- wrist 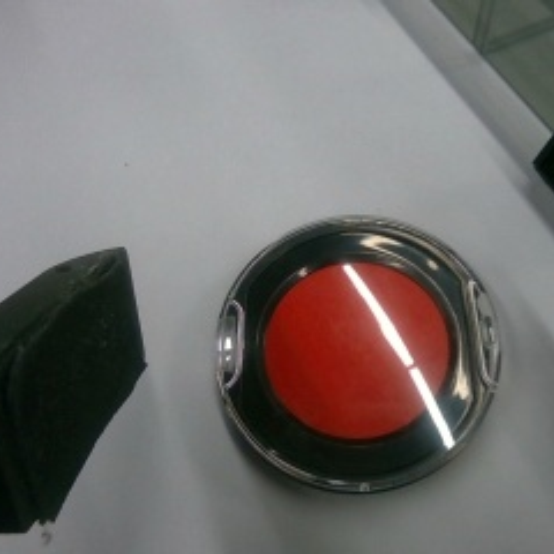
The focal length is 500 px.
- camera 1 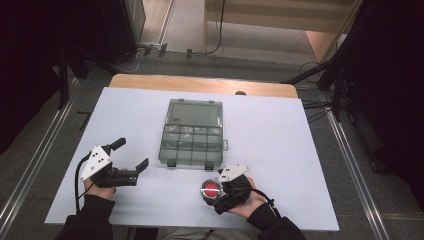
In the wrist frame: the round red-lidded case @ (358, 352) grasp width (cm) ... 6.2
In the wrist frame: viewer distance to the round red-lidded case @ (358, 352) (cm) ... 11.0
